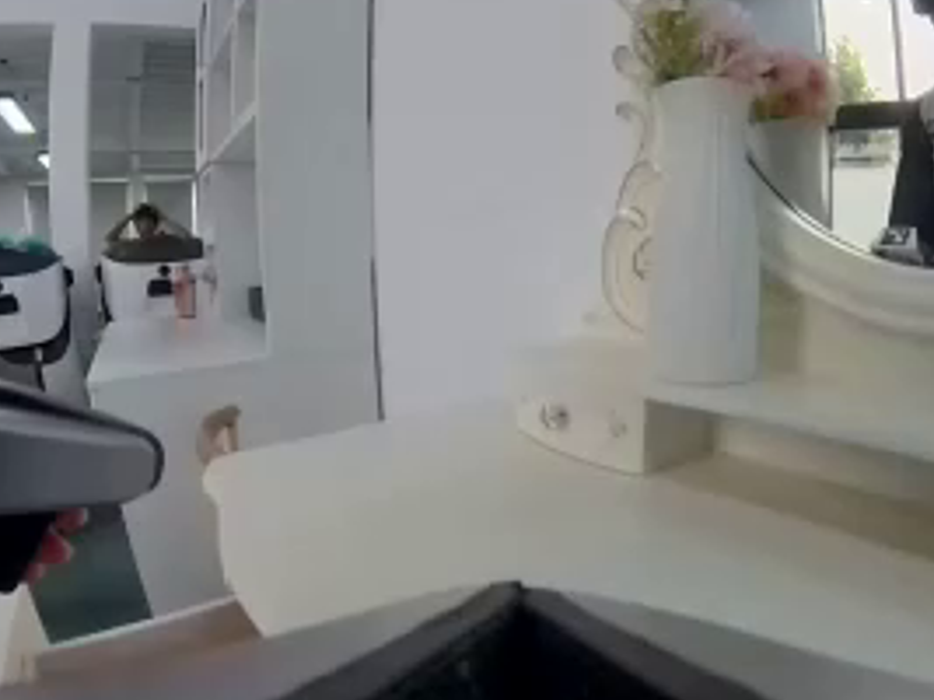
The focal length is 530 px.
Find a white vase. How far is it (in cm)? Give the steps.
Pixel: (704, 323)
Edges: (659, 231), (757, 231)
Span in pixels = 757 - 659 = 98 px
Physical span ≈ 7.6 cm
Distance = focal length × physical span / span in pixels = 530 × 7.6 / 98 = 41.1 cm
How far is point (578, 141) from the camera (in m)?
0.61
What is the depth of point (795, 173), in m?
0.43
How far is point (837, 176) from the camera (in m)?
0.41
